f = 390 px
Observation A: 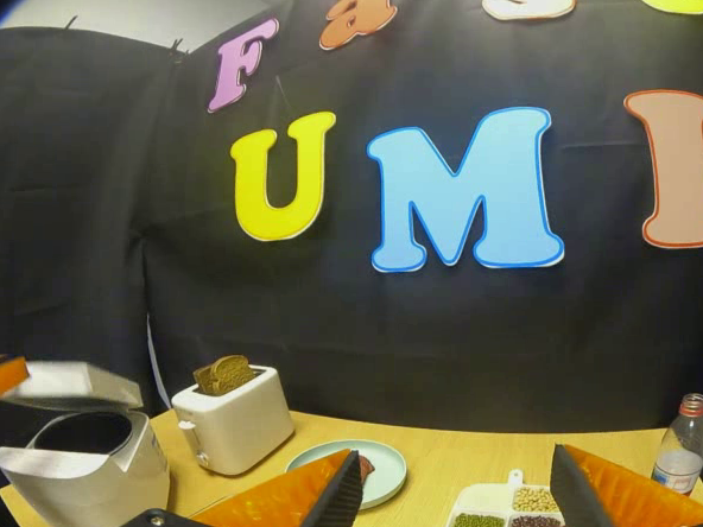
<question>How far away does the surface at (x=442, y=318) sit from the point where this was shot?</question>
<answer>0.625 m</answer>
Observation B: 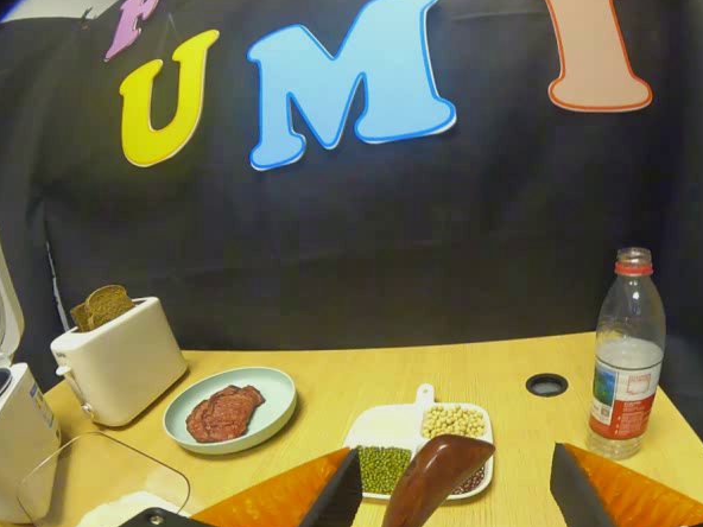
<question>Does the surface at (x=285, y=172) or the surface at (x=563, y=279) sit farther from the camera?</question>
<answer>the surface at (x=285, y=172)</answer>
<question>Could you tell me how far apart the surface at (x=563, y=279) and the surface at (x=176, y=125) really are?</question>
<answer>0.750 m</answer>
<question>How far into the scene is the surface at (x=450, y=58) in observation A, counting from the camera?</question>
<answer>0.607 m</answer>
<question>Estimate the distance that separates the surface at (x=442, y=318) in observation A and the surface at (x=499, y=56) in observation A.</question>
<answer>0.550 m</answer>
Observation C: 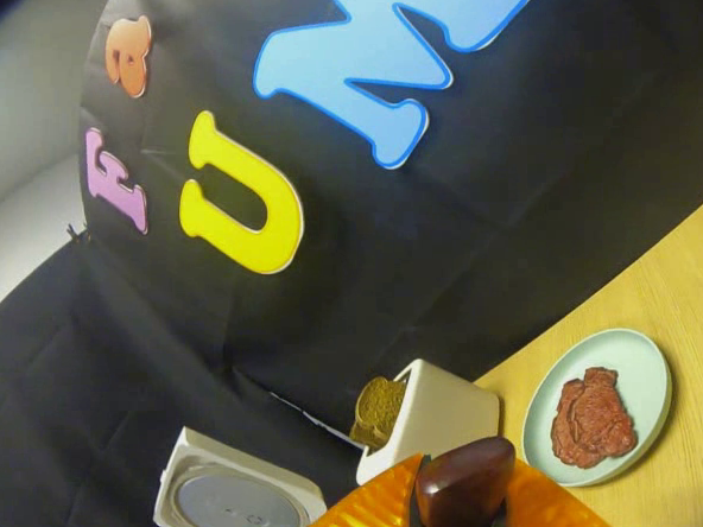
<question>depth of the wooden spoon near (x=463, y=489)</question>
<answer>0.080 m</answer>
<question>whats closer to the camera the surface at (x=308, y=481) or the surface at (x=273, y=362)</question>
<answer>the surface at (x=308, y=481)</answer>
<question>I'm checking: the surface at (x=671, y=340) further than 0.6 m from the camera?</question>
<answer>no</answer>
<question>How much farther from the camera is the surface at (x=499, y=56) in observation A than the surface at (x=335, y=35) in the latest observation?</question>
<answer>0.159 m</answer>
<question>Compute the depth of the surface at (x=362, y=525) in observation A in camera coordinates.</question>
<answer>0.412 m</answer>
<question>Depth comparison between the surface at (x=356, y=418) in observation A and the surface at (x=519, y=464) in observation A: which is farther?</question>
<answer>the surface at (x=356, y=418) in observation A</answer>
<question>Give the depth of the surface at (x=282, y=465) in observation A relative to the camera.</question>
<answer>0.592 m</answer>
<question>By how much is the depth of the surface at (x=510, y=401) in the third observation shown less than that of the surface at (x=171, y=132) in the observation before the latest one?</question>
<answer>0.151 m</answer>
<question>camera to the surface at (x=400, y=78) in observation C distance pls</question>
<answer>0.399 m</answer>
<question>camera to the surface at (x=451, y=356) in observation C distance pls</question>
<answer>0.644 m</answer>
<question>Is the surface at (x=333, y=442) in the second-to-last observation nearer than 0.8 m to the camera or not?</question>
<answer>yes</answer>
